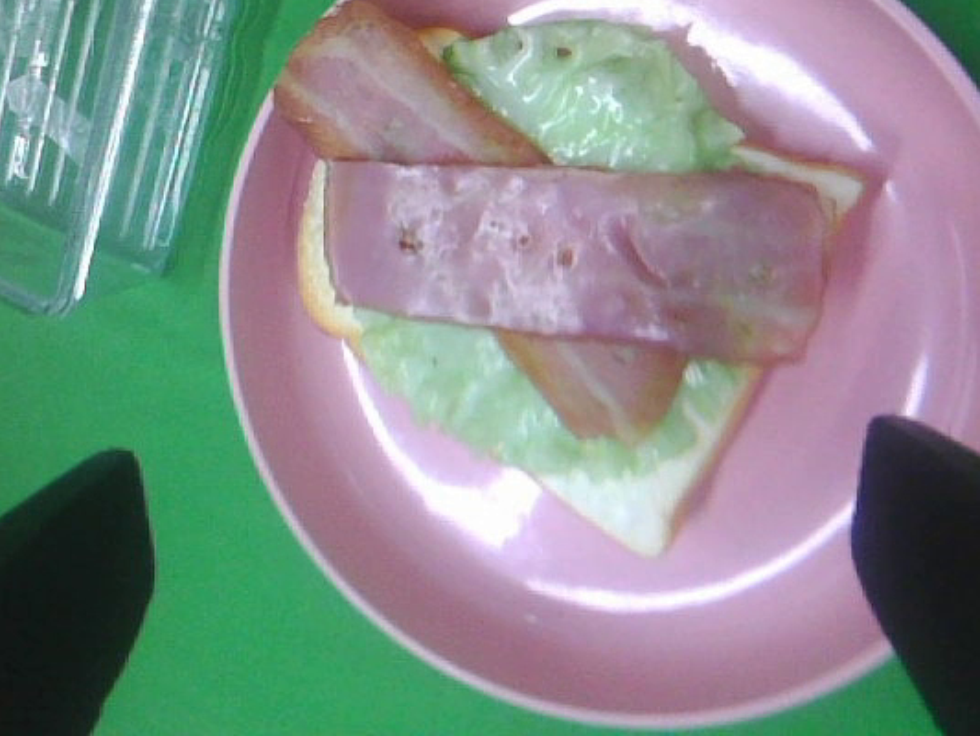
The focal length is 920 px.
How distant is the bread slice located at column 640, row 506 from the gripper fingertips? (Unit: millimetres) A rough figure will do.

Close to 119 mm.

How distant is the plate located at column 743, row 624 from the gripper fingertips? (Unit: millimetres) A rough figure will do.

Close to 148 mm.

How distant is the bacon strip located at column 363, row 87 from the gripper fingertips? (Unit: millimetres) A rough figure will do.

Close to 146 mm.

